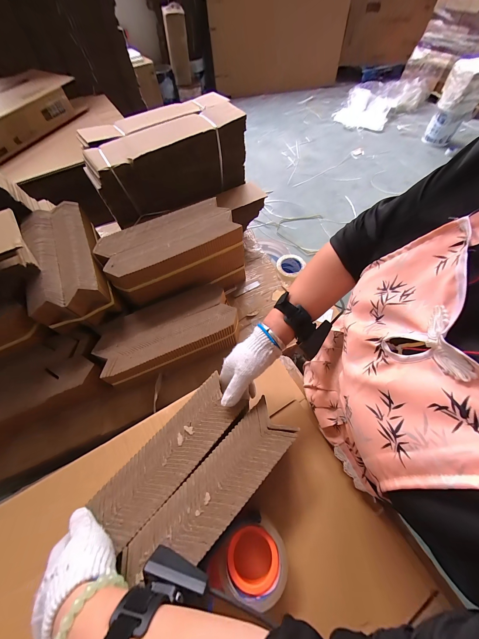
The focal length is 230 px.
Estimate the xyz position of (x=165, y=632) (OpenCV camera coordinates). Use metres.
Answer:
(-0.056, 0.235, 0.173)

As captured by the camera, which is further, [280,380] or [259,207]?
[259,207]

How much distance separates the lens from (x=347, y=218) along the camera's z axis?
220.8cm

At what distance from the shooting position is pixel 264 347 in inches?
13.96

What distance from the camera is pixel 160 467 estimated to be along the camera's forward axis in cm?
32.6

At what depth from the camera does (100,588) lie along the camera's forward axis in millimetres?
209

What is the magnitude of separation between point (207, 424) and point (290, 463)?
187 millimetres

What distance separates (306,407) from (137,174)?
720 millimetres

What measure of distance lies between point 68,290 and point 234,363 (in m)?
0.417

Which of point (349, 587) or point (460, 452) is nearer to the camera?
point (460, 452)

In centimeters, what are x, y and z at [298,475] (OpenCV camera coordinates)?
(10.6, 28.0, 41.2)

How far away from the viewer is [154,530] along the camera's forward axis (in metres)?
0.294

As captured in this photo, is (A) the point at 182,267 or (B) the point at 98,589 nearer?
(B) the point at 98,589

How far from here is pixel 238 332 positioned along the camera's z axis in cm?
70.0

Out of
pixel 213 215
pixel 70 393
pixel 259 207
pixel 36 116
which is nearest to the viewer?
pixel 70 393

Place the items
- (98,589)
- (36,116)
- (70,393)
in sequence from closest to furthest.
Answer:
1. (98,589)
2. (70,393)
3. (36,116)

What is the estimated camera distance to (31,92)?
109.4 centimetres

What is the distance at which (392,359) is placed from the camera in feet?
0.756

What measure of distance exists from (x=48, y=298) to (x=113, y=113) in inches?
57.44

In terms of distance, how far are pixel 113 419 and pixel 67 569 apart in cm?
37.9

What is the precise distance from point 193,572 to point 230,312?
17.76 inches

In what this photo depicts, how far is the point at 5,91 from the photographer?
105.3 cm

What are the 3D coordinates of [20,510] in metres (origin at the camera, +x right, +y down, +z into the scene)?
(-0.400, 0.349, 0.421)
